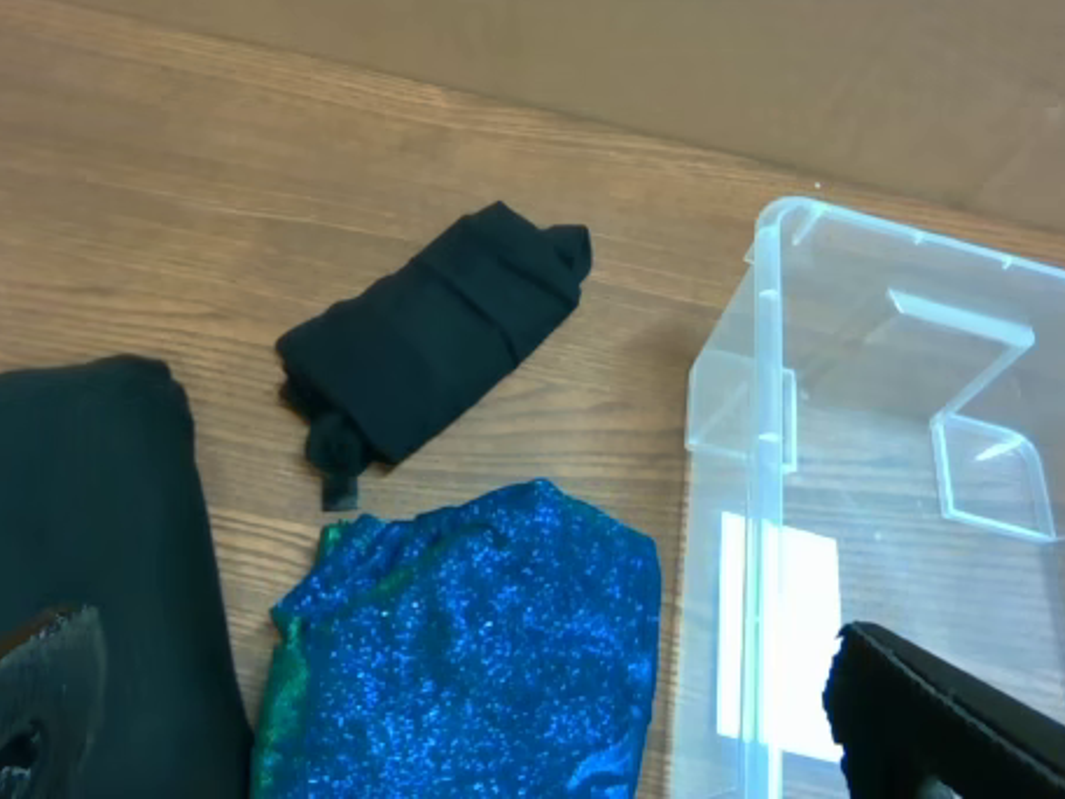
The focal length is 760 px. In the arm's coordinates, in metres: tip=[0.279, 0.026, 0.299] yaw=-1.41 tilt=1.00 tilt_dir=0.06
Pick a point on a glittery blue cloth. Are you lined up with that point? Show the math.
Glittery blue cloth: pixel (463, 674)
Where the gripper would land if lowered straight down: (361, 769)
Gap right in the picture: about 0.040 m
Gap up in the picture: about 0.037 m
Picture right, in the arm's axes = (cos(yaw), sin(yaw)) = (cos(-1.41), sin(-1.41)) = (0.160, -0.987)
Picture up, in the arm's axes = (-sin(yaw), cos(yaw)) = (0.987, 0.160)
Move = gap right * picture right + gap up * picture up = 0.040 * (0.160, -0.987) + 0.037 * (0.987, 0.160) = (0.043, -0.034) m
Target = tip + move = (0.279, 0.026) + (0.043, -0.034) = (0.322, -0.008) m
Length of the move = sqrt(0.043^2 + (-0.034)^2) = 0.055 m
Lined up (within 0.02 m)? 0.055 >= 0.02, so no
